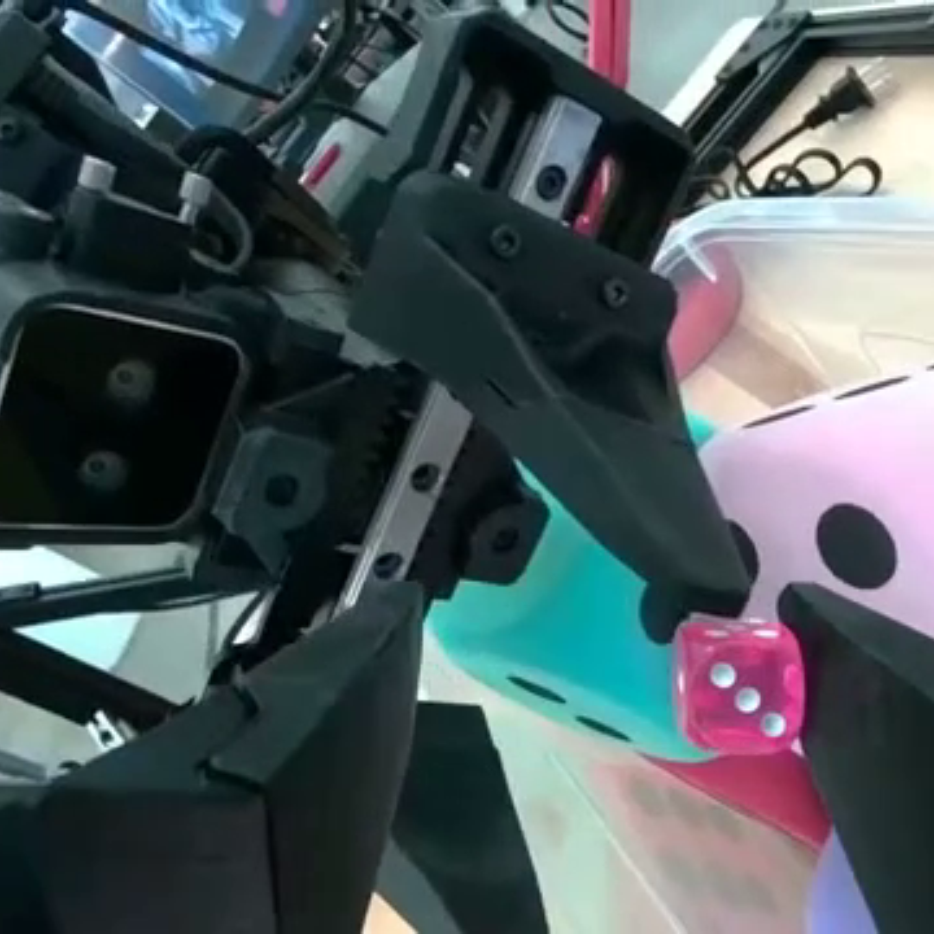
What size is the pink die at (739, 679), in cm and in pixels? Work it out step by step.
True size ≈ 1.5 cm
Edges: (739, 621), (739, 753)
Apparent size = 753 - 621 = 132 px
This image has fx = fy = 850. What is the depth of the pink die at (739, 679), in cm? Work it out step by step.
Depth = focal length · true size / apparent size = 850 · 1.5 / 132 = 9.7 cm
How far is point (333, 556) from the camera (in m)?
0.171
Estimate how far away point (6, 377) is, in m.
0.138
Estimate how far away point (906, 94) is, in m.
0.498
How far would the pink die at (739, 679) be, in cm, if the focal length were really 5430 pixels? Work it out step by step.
Depth = focal length · true size / apparent size = 5430 · 1.5 / 132 = 61.7 cm
